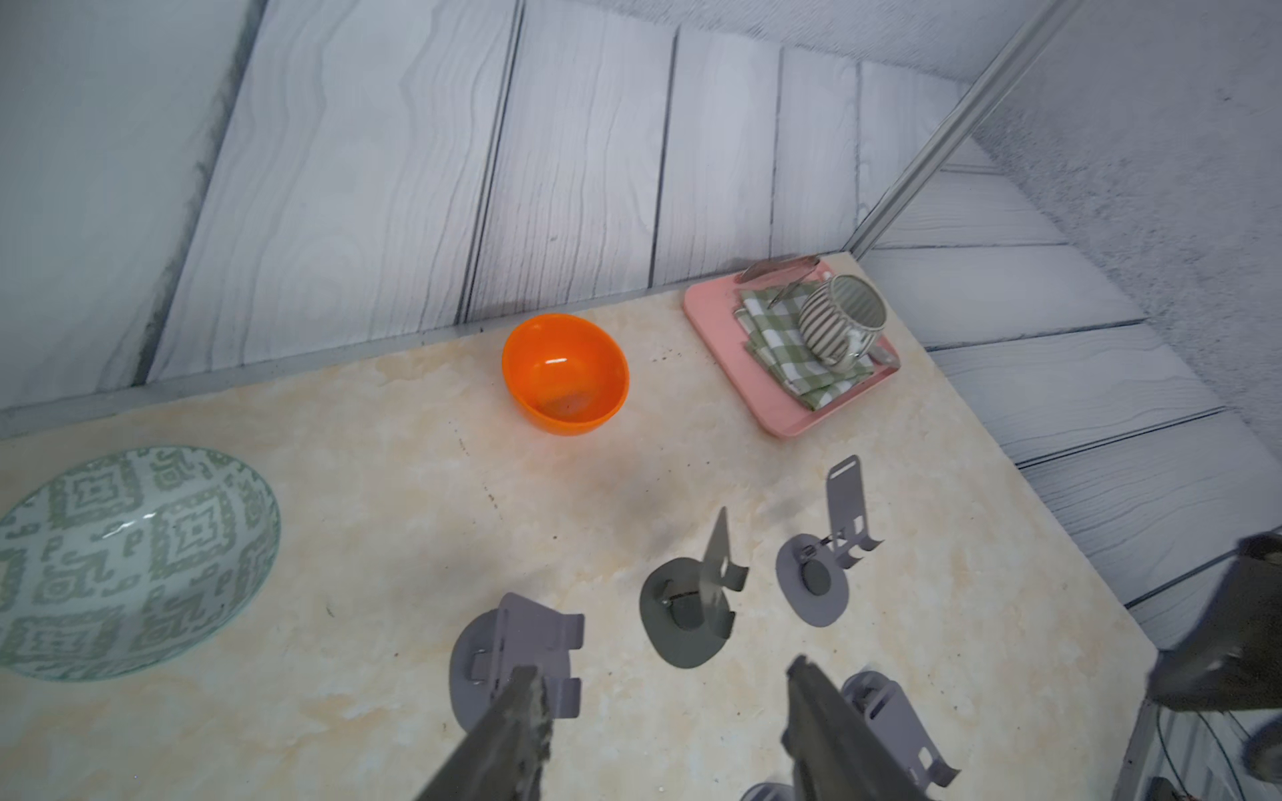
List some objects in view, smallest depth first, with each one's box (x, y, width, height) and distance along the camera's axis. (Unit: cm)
gray phone stand: [841, 671, 118, 120]; 40.2 cm
orange bowl: [502, 313, 128, 123]; 42.5 cm
gray phone stand: [776, 455, 105, 172]; 44.7 cm
striped mug: [799, 274, 88, 98]; 53.0 cm
green checkered cloth: [734, 282, 140, 129]; 57.3 cm
pink tray: [683, 261, 214, 178]; 57.3 cm

